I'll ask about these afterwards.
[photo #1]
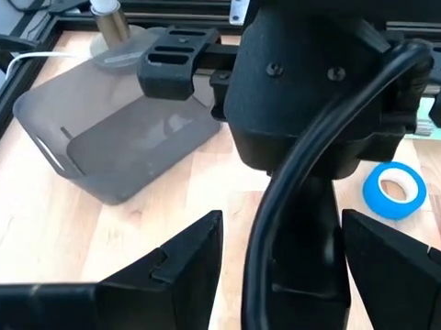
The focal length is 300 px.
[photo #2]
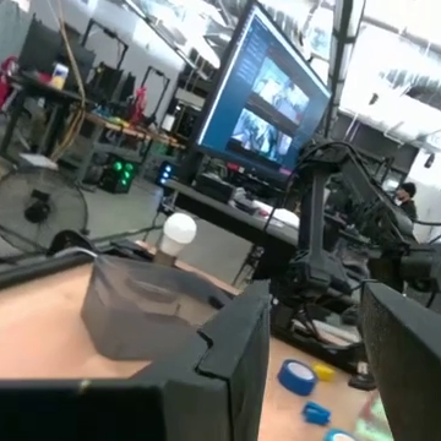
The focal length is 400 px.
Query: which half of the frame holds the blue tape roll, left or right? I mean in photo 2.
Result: right
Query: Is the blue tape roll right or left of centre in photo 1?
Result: right
